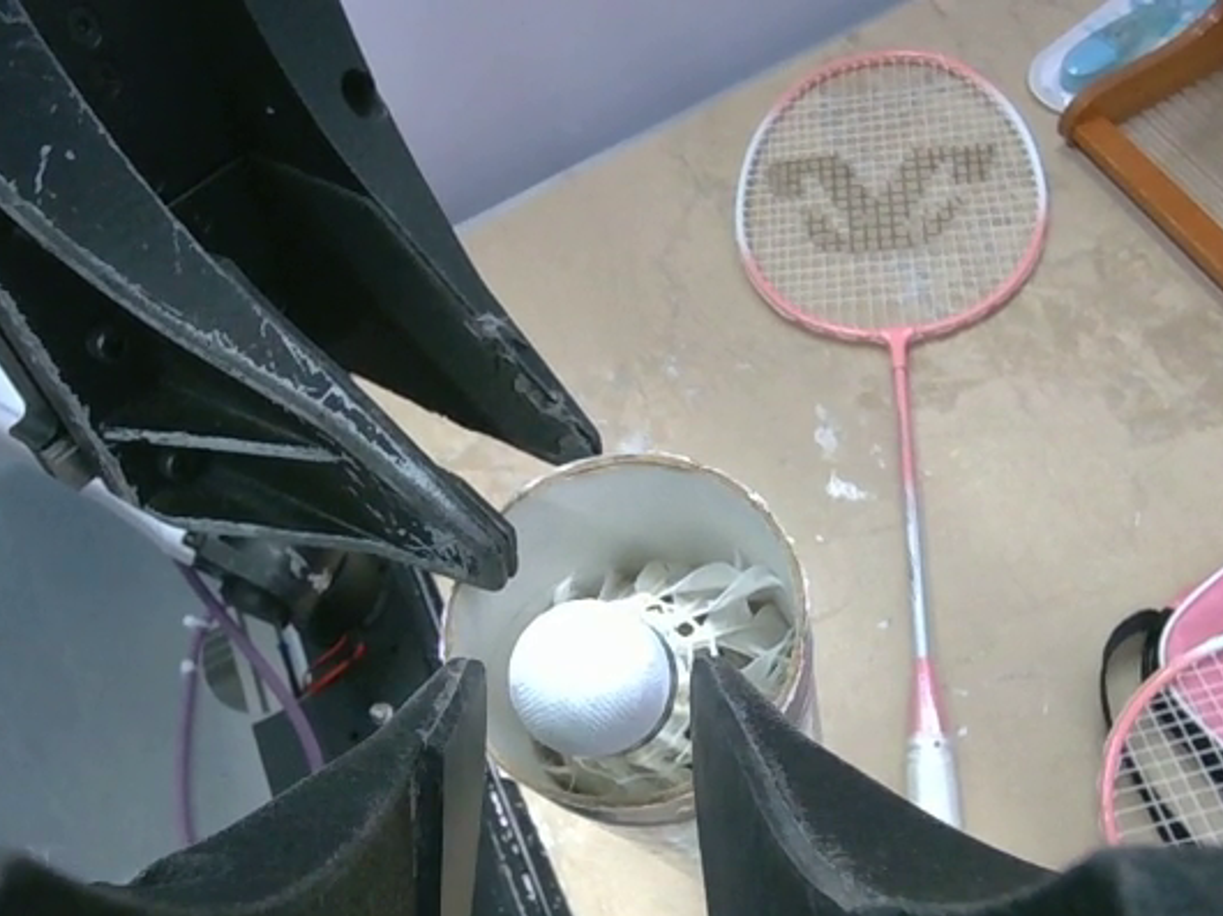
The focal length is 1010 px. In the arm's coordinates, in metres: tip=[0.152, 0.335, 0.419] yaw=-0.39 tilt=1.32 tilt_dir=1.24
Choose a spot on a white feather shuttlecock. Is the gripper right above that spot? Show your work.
White feather shuttlecock: at (711, 605)
Going straight down, the gripper lands at: (614, 707)
Error right in the image ≈ 0.016 m
Error up in the image ≈ 0.023 m
Image right, in the arm's axes = (cos(yaw), sin(yaw)) = (cos(-0.39), sin(-0.39)) = (0.925, -0.380)
Image up, in the arm's axes = (-sin(yaw), cos(yaw)) = (0.380, 0.925)
Move = error right × image right + error up × image up = 0.016 × (0.925, -0.380) + 0.023 × (0.380, 0.925) = (0.024, 0.015) m
Goal = tip + move = (0.152, 0.335) + (0.024, 0.015) = (0.176, 0.350) m
Length of the move = √(0.024² + 0.015²) = 0.028 m
Lined up (within 0.02 m)? 0.028 ≥ 0.02, so no
